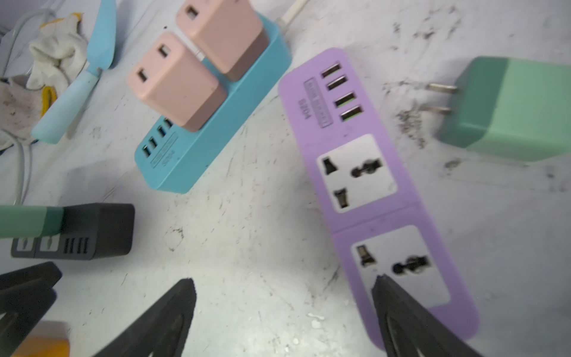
Q: what in-plane offset gets the end effector aligned with the blue power strip at <173, 164> in the wrist cam view
Roughly is fine. Answer in a sentence.
A: The in-plane displacement between the gripper axis and the blue power strip at <173, 164> amounts to 3 inches to the left and 1 inch up.
Q: How far off is the purple power strip at <387, 239> from the hand's fingertips? Roughly is fine. Answer in a sentence.
A: The purple power strip at <387, 239> sits 2 inches from the gripper's fingertips.
Q: To grab the green plug at <508, 110>, do I steer left or right? Answer in a sentence.
A: Relative to the end effector, the green plug at <508, 110> falls on the right.
Q: What is the depth gap between the gripper fingertips and the blue power strip at <173, 164>, along the approach direction only? Roughly is fine. Answer in a sentence.
A: Along the gripper's pointing direction, the blue power strip at <173, 164> lies ahead of the fingertips by 3 inches.
